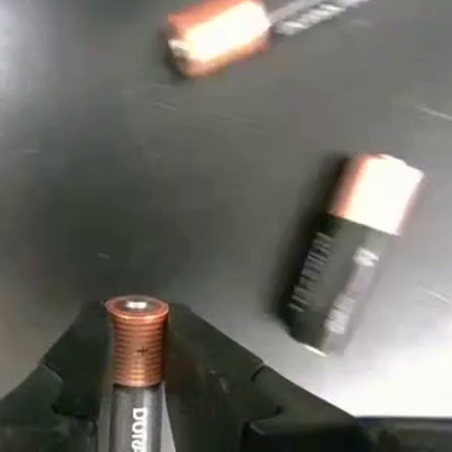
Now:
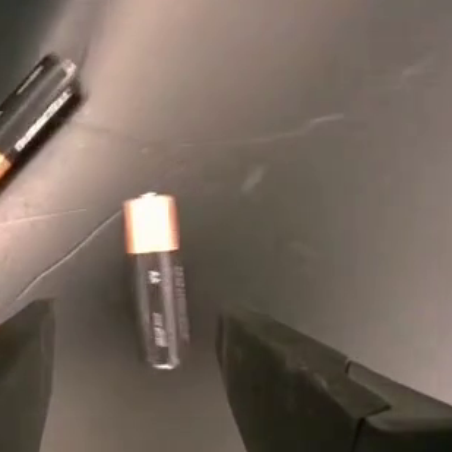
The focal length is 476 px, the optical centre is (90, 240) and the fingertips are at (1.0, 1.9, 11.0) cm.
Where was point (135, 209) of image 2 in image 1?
[370, 169]
